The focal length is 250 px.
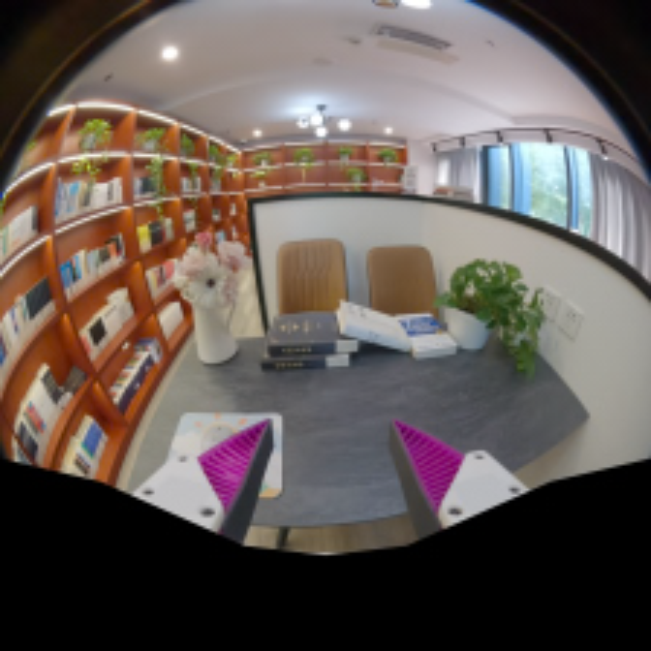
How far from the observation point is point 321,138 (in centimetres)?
369.4

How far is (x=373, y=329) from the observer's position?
2.217 feet

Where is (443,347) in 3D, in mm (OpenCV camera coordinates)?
(336, 65, 675)

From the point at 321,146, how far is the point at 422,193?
6.858ft

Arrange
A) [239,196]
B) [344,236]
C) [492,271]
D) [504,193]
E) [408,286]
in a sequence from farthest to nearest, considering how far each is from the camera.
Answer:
[239,196]
[504,193]
[344,236]
[408,286]
[492,271]

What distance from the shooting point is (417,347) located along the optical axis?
0.68 meters

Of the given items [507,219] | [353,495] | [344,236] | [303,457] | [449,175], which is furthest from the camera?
[449,175]

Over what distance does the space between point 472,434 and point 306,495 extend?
0.36m

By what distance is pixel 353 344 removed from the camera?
0.67m

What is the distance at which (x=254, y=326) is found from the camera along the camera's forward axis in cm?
243.3

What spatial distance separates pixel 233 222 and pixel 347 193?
3339mm

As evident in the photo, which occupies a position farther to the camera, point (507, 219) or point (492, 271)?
point (507, 219)

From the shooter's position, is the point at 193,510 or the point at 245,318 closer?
the point at 193,510

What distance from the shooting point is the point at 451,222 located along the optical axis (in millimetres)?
1192

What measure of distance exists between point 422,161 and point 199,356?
16.259 feet

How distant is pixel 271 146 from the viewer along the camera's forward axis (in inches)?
146.73

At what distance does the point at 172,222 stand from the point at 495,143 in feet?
12.71

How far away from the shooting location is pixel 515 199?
2.26m

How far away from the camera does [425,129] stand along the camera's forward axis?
278.2cm

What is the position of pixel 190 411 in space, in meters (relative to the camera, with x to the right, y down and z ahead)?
(-0.330, 0.210, 0.529)

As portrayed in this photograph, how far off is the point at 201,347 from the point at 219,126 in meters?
3.45

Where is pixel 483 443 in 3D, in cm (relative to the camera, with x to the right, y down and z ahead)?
(33.0, 24.8, 41.2)

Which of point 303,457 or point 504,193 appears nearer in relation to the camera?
point 303,457
